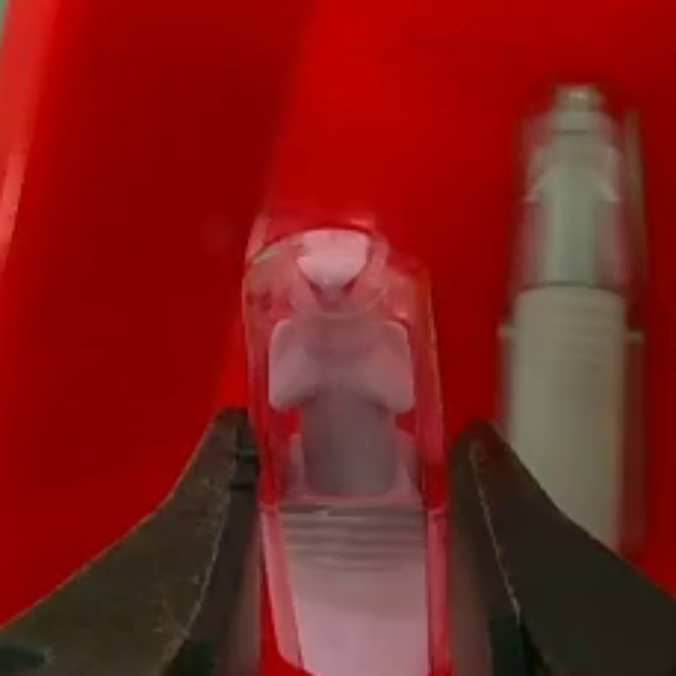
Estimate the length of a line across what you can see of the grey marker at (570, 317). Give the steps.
Physical size: about 2.1 cm
Edge pixels: (509, 317), (630, 317)
Apparent size = 630 - 509 = 121 px
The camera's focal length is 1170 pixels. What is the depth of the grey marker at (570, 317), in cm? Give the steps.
Distance from the camera = focal length * physical size / apparent size = 1170 * 2.1 / 121 = 20.3 cm
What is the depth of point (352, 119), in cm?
22.4
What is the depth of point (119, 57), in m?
0.173
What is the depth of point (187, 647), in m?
0.077
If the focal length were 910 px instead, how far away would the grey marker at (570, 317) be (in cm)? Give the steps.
Distance from the camera = focal length * physical size / apparent size = 910 * 2.1 / 121 = 15.8 cm
